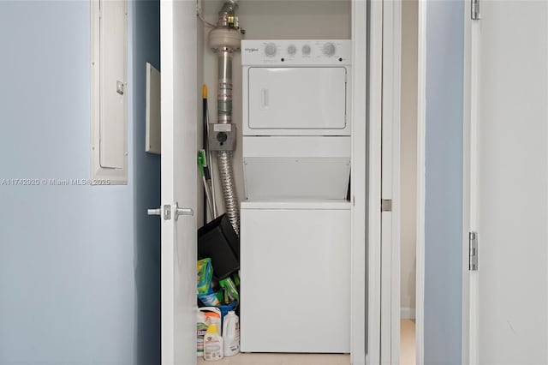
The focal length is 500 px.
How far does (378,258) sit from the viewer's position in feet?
7.27

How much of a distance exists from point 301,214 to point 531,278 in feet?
6.41

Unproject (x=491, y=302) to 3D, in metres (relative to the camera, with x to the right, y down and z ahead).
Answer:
(0.41, 0.23, 0.95)

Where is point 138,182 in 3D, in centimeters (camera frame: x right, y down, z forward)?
(-57, 0, 208)

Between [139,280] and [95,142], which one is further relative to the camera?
[139,280]

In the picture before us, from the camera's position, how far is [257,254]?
107 inches

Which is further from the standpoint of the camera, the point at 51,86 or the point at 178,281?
the point at 178,281

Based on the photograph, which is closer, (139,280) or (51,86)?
(51,86)

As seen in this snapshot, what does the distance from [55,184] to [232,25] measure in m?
2.18

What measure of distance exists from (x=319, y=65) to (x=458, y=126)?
177 centimetres

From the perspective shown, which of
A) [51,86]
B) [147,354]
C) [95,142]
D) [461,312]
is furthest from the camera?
[147,354]

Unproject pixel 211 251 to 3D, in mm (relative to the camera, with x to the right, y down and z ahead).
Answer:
(-377, 413, 2984)

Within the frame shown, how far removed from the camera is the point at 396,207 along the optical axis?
7.19 feet

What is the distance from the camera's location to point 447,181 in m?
1.18

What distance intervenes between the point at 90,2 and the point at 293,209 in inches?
59.9

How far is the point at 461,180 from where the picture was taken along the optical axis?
1.09 meters

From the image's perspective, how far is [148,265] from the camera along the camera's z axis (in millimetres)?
2246

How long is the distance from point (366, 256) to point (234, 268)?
875mm

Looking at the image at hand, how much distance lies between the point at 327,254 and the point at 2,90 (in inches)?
74.3

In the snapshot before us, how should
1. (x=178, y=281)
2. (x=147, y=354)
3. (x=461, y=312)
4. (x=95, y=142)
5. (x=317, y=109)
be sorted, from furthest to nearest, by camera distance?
(x=317, y=109) → (x=147, y=354) → (x=178, y=281) → (x=95, y=142) → (x=461, y=312)

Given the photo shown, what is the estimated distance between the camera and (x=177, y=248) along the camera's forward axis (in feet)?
6.13

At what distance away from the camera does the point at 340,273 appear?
2.69 meters

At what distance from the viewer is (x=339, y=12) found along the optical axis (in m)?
3.35
